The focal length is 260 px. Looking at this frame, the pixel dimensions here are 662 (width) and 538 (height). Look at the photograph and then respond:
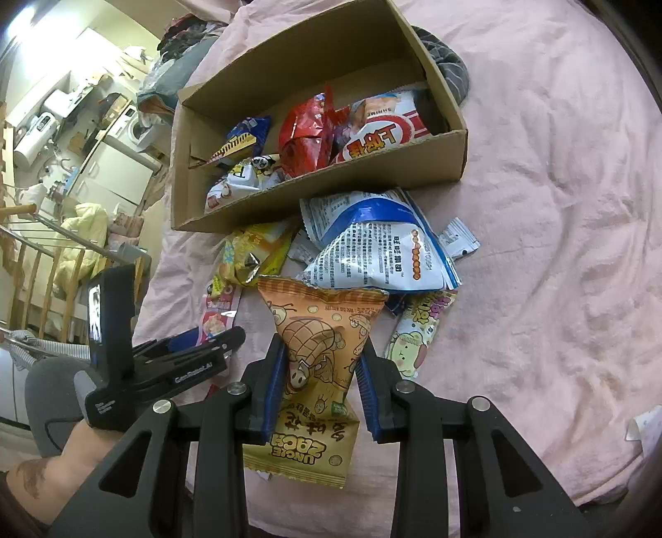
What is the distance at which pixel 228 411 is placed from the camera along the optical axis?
64 mm

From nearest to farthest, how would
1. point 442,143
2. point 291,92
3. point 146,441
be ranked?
point 146,441
point 442,143
point 291,92

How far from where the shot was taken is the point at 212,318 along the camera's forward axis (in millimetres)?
265

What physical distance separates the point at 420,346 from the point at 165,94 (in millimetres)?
683

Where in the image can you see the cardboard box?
(331, 186)

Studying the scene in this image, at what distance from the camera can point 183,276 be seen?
0.331 metres

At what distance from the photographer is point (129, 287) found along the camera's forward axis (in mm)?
140

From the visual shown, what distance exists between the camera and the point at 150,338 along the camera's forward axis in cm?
30.9

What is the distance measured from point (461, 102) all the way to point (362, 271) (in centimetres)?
24.2

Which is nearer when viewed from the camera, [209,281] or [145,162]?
[209,281]

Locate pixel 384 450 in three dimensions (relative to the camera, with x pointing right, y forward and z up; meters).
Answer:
(0.045, 0.144, -0.123)

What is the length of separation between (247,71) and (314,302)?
0.284 m

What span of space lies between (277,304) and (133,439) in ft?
0.255

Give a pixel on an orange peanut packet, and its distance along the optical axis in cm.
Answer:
(323, 331), 9.8 cm

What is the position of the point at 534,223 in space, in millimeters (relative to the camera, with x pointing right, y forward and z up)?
(169, 145, 41)

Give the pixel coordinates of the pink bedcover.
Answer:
(558,248)

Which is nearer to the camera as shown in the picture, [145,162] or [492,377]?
[492,377]

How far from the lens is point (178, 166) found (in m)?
0.244

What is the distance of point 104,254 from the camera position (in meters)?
1.079

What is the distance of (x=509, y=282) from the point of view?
14.5 centimetres
